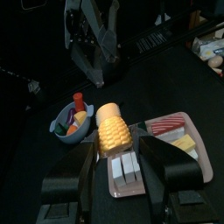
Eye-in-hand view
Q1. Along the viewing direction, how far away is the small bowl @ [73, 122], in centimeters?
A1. 43.4 centimeters

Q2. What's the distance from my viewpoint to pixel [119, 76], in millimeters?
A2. 575 millimeters

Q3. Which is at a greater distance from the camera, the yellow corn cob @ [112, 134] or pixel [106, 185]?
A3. Pixel [106, 185]

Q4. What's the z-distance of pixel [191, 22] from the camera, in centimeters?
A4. 82.6 centimeters

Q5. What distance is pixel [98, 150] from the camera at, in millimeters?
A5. 129 millimeters

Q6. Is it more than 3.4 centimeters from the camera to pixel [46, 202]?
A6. Yes

